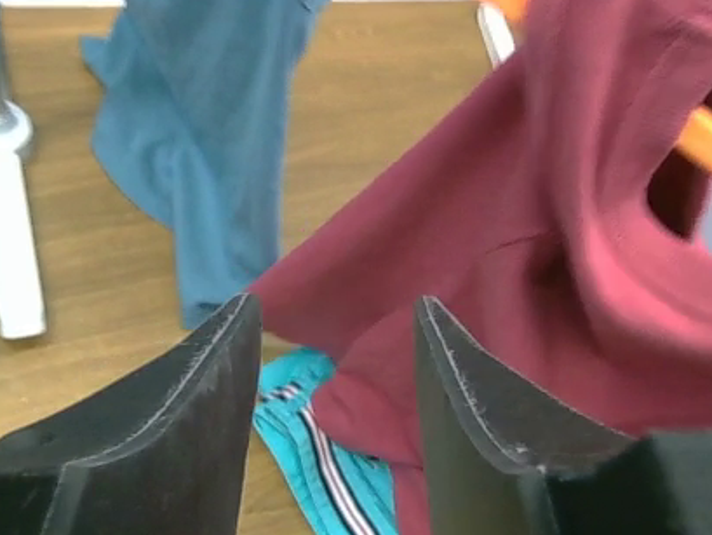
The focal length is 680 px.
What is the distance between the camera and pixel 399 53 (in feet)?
2.648

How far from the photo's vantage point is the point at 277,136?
0.427 meters

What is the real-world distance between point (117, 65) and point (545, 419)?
0.623 metres

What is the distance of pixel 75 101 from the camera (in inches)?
24.45

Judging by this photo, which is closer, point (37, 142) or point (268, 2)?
point (268, 2)

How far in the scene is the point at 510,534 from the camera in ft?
0.171

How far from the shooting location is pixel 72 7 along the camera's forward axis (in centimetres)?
67.5

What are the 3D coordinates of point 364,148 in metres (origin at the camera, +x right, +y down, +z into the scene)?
(0.009, -0.124, 0.709)

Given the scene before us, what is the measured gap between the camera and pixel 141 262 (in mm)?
566

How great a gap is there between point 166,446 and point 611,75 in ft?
0.531

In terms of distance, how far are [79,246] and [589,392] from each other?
43.1 cm

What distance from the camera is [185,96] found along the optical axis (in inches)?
21.32

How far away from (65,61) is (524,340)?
55.1 centimetres

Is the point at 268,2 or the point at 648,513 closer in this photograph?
the point at 648,513

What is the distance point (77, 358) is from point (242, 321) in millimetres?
430

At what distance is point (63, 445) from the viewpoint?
0.072 metres

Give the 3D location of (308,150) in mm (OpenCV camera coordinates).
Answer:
(-47, -118, 685)

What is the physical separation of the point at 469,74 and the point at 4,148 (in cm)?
53.2

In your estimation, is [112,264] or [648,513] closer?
[648,513]

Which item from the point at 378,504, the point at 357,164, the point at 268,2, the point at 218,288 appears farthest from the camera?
the point at 357,164

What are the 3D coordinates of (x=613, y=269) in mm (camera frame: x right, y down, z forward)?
(84, 0, 222)

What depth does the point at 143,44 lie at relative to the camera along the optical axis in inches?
23.56

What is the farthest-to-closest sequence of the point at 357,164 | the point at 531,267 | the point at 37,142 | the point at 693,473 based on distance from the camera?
the point at 357,164 > the point at 37,142 > the point at 531,267 > the point at 693,473
